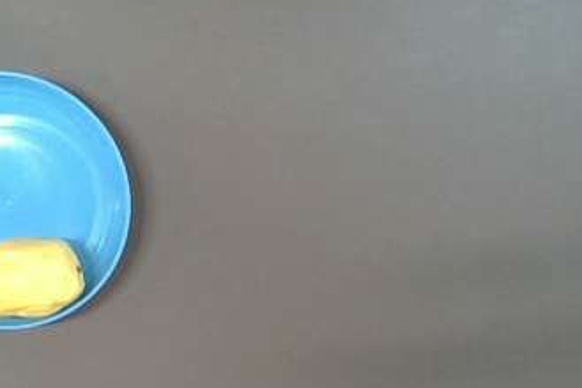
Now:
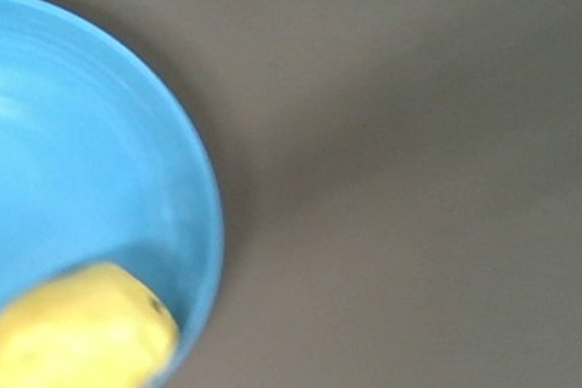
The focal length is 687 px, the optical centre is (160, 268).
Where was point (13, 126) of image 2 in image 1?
[43, 156]
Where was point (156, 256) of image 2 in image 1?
[89, 251]
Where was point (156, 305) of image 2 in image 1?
[79, 270]
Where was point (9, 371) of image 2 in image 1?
out of view
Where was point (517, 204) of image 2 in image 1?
[286, 294]
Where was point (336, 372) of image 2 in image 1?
[165, 359]
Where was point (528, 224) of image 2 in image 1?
[290, 308]
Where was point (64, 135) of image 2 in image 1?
[66, 169]
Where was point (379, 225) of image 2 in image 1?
[211, 279]
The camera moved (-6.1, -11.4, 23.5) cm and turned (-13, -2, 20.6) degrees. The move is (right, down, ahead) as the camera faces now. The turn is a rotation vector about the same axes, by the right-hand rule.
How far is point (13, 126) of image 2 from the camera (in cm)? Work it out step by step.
In image 1: (43, 156)
Lens distortion: small
Without the rotation = (43, 156) rotated by (13, 2, -20.6) degrees = (-1, 40)
Shift in y = 40 - 126 = -86 px
Pixels from centre = 40 - 268 = -228 px
Depth = (focal length * move down - pixels from centre * move ahead) / shift = (687 * (-11.4) - (-228) * 23.5) / (-86) = (-7831.8 - (-5358)) / (-86) = -2473.8 / (-86) = 28.8 cm
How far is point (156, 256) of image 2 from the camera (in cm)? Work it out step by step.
In image 1: (89, 251)
Lens distortion: small
Without the rotation = (89, 251) rotated by (13, 2, -20.6) degrees = (81, 118)
Shift in y = 118 - 256 = -138 px
Pixels from centre = 118 - 268 = -150 px
Depth = (focal length * move down - pixels from centre * move ahead) / shift = (687 * (-11.4) - (-150) * 23.5) / (-138) = (-7831.8 - (-3525)) / (-138) = -4306.8 / (-138) = 31.2 cm
